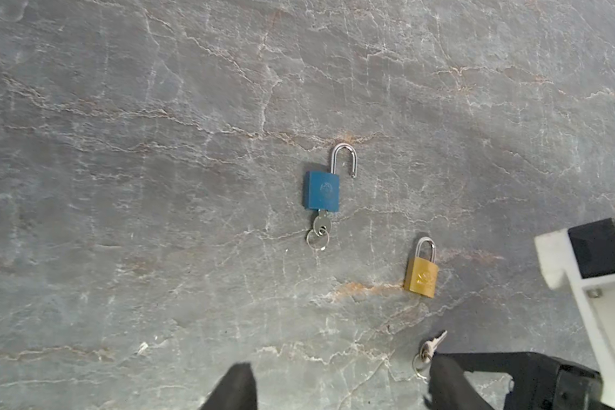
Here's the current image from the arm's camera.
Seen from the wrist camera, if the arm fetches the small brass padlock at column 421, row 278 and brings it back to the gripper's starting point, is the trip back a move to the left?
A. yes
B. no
A
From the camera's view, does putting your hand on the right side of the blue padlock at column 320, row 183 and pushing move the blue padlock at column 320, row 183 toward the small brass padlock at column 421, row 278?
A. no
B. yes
A
